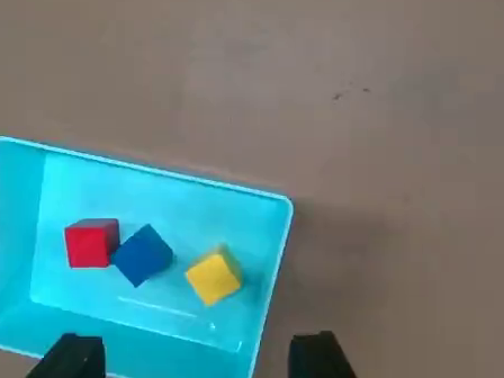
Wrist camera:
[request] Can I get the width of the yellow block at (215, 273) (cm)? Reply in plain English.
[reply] To grasp the yellow block at (215, 273), the gripper must open about 5.8 cm.
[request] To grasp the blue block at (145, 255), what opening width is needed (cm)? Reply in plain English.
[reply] The blue block at (145, 255) measures 6.2 cm across.
